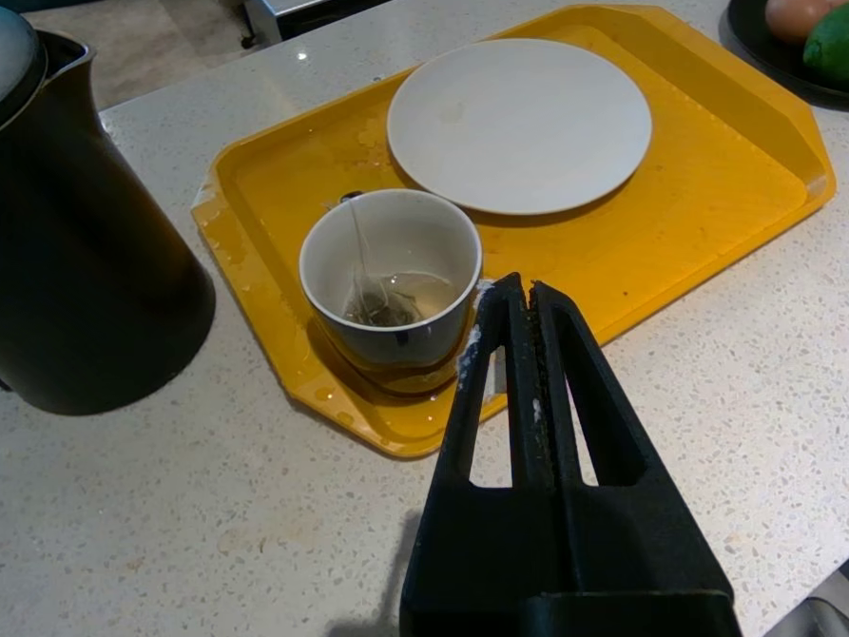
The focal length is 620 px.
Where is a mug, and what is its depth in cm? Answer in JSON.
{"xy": [424, 241], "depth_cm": 34.2}
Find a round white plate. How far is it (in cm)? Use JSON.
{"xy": [517, 113], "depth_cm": 49.4}
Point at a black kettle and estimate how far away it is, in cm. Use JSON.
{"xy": [27, 253], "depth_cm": 28.1}
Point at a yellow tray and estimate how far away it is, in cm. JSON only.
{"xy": [732, 180], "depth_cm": 46.4}
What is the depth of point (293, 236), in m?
0.437
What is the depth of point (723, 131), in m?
0.495
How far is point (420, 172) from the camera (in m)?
0.452
